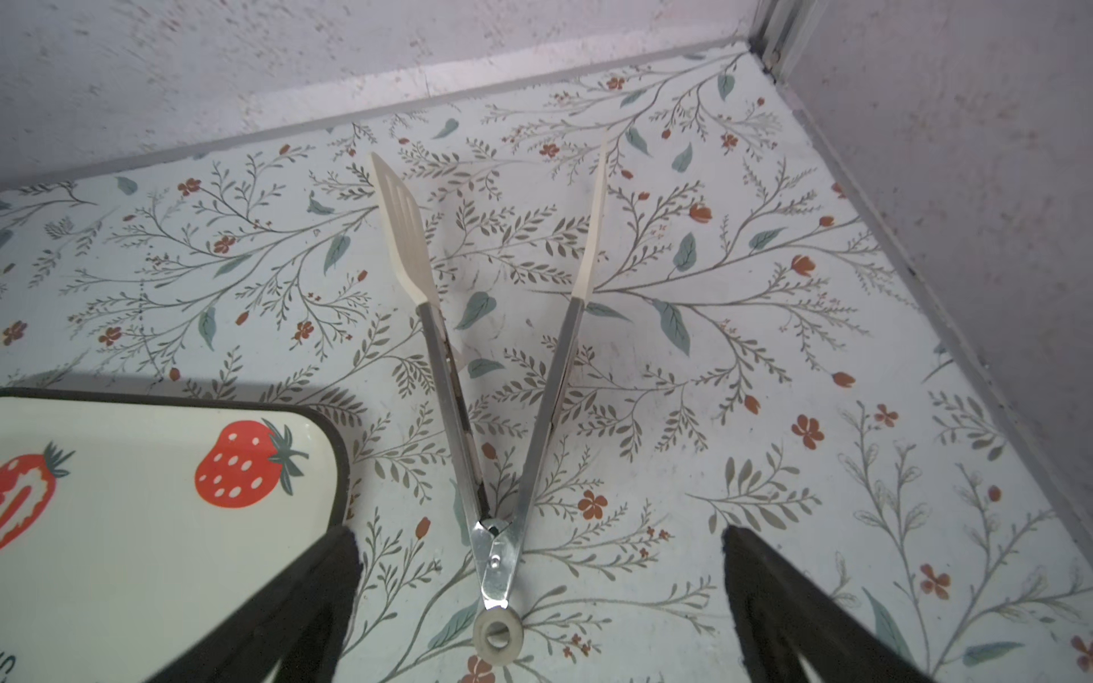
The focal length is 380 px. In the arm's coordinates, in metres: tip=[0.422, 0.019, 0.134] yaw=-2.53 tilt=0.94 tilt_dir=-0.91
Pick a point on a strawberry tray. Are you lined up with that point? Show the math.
Strawberry tray: pixel (165, 501)
Where the gripper would land if it went straight down: (559, 549)
Error right in the image ≈ -0.223 m
Error up in the image ≈ 0.021 m
Image right, in the arm's axes = (cos(yaw), sin(yaw)) = (cos(-2.53), sin(-2.53)) = (-0.819, -0.574)
Image up, in the arm's axes = (-sin(yaw), cos(yaw)) = (0.574, -0.819)
Move = error right · image right + error up · image up = -0.223 · (-0.819, -0.574) + 0.021 · (0.574, -0.819) = (0.195, 0.111) m
Goal = tip + move = (0.422, 0.019) + (0.195, 0.111) = (0.617, 0.130) m
Length of the move = √(0.195² + 0.111²) = 0.224 m
Lined up (within 0.02 m)? 0.224 ≥ 0.02, so no
